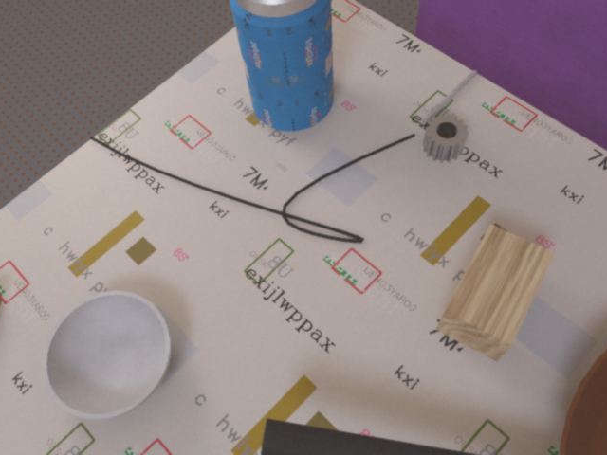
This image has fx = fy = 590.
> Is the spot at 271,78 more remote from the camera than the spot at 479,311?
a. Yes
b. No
a
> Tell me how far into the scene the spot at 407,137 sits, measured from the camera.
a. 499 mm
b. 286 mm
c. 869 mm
a
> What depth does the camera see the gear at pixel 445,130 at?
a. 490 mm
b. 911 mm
a
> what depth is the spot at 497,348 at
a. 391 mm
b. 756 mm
a
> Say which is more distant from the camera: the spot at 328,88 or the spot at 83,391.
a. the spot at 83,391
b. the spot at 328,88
b
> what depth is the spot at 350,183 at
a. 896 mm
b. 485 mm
b
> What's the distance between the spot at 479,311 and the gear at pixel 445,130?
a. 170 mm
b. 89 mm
a
